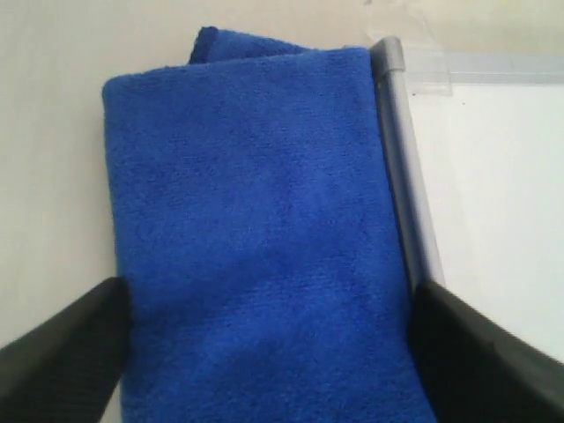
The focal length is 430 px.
Input: Would the blue cloth at pixel x=256, y=221 be farther from the viewpoint than the whiteboard at pixel x=493, y=176?
Output: no
Input: Would the spot at x=96, y=185 be farther from the viewpoint than the spot at x=550, y=285?
Output: no
Input: Would the spot at x=57, y=409 be farther from the viewpoint than the spot at x=260, y=170?
Output: no
Input: the depth at the spot at x=378, y=54? No need to be exact. Don't use digits.
Output: fourteen centimetres
Input: camera to the spot at x=125, y=55 distance pls
No need to be exact. Don't use digits.
Output: fifteen centimetres
Input: Using depth, how far is the whiteboard at pixel x=493, y=176 from the spot at x=96, y=185? No need to be exact. Don't use digits.
Output: fifteen centimetres
Input: How far do you reckon the blue cloth at pixel x=256, y=221 is from the spot at x=52, y=268? No need to be exact. Don't use digits.
Output: six centimetres
